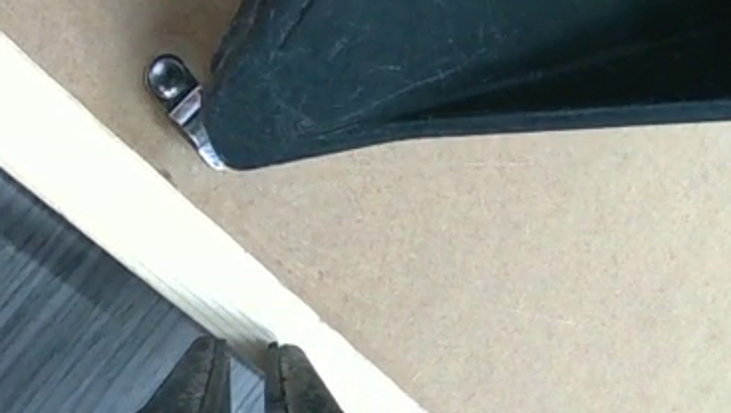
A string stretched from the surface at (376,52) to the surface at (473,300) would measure 8.3 centimetres.
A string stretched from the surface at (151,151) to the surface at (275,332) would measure 3.9 centimetres.
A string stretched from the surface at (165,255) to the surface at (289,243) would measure 2.6 centimetres.
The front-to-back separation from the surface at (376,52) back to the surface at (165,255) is 2.0 centimetres.
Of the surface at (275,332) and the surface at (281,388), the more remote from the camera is the surface at (275,332).
